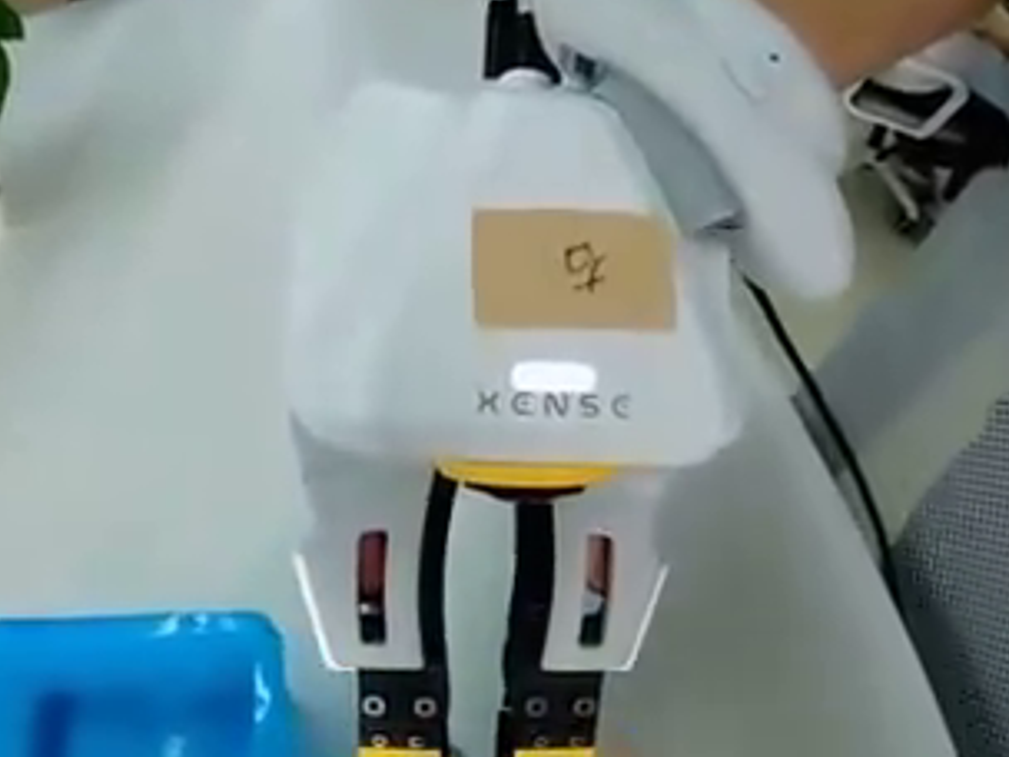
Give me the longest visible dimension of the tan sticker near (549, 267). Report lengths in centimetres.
about 2.4 cm
